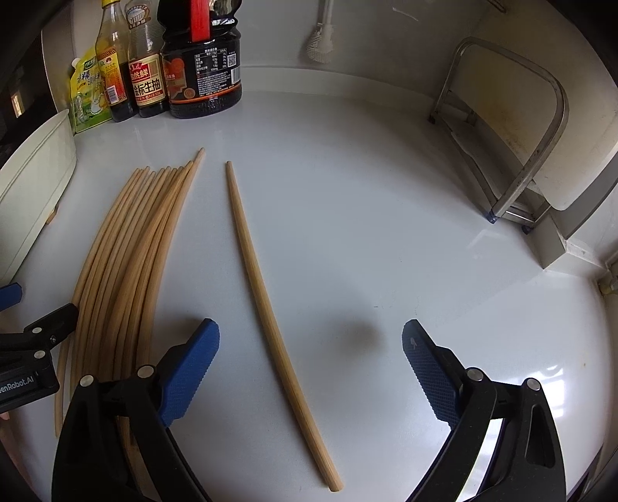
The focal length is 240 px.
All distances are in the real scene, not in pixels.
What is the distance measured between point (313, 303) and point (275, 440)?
0.252ft

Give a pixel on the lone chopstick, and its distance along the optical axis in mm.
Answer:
[267, 304], 125 mm

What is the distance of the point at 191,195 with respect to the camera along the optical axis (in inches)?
6.36

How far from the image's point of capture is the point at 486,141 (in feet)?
0.81

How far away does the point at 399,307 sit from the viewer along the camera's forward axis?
5.25 inches

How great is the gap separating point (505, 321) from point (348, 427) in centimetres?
14.3

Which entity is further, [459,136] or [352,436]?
[459,136]

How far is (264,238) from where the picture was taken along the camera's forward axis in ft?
0.48

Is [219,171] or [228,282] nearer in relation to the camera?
[228,282]

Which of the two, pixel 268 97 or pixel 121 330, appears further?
pixel 268 97

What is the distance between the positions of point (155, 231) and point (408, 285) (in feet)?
0.56

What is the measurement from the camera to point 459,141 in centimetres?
22.1

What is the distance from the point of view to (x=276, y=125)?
0.22 meters

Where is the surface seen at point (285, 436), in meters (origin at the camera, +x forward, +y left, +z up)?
(0.092, 0.012, -0.084)

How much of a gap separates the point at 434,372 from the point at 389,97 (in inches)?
14.20

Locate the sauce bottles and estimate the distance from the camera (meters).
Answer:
(185, 77), 0.178 meters

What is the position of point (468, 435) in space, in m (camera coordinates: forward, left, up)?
(0.040, -0.042, -0.046)

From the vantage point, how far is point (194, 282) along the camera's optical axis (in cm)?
12.7

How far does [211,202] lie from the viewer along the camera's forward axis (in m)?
0.16
